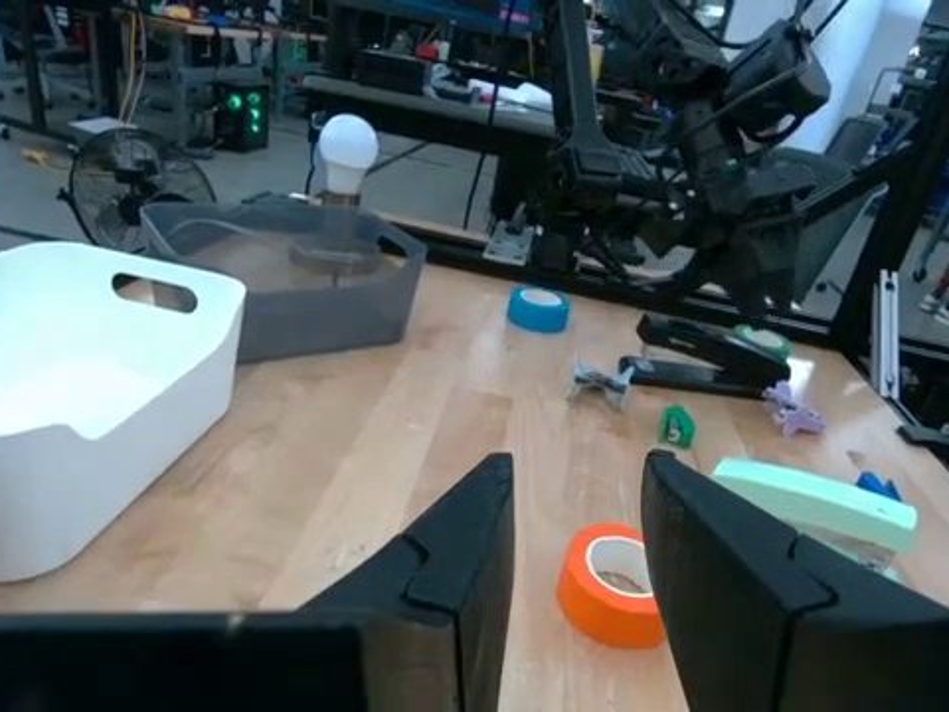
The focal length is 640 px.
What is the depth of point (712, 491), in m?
0.09
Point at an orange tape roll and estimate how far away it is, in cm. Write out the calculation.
Position in the image: (603, 580)
Opposite edges: (589, 527), (619, 648)
Span in the image = sqrt((619 - 589)^2 + (648 - 527)^2) = 125 px
Physical span: about 6.0 cm
Depth = focal length * physical span / span in the image = 640 * 6.0 / 125 = 30.7 cm
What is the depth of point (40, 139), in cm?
378.9
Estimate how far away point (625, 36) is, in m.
0.59
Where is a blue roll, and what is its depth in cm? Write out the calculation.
Position in the image: (538, 309)
Opposite edges: (508, 305), (569, 315)
Span in the image = sqrt((569 - 508)^2 + (315 - 305)^2) = 62 px
Physical span: about 6.1 cm
Depth = focal length * physical span / span in the image = 640 * 6.1 / 62 = 63.0 cm
